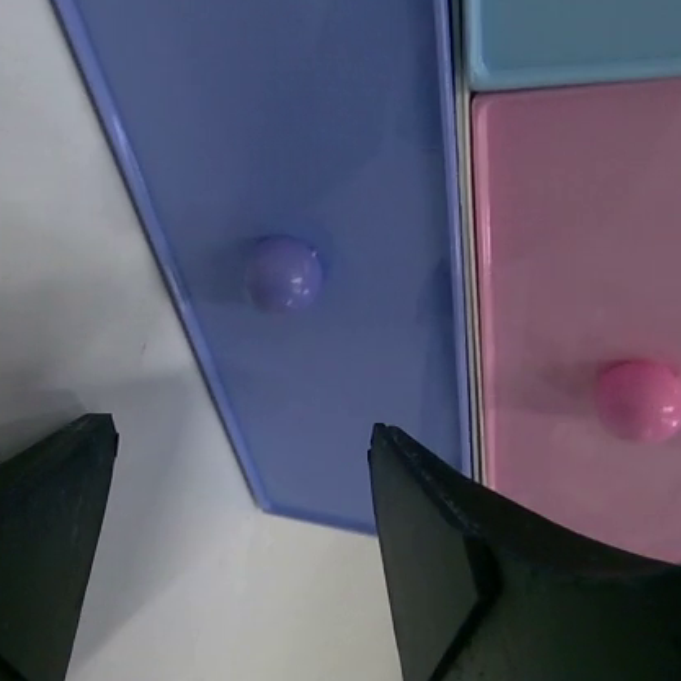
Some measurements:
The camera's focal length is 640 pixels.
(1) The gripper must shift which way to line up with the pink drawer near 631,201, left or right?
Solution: Right.
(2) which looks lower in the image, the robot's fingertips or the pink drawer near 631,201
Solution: The robot's fingertips.
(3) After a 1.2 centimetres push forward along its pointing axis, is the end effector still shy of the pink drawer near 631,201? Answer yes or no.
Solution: Yes.
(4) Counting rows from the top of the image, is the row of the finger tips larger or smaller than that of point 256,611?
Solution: Smaller.
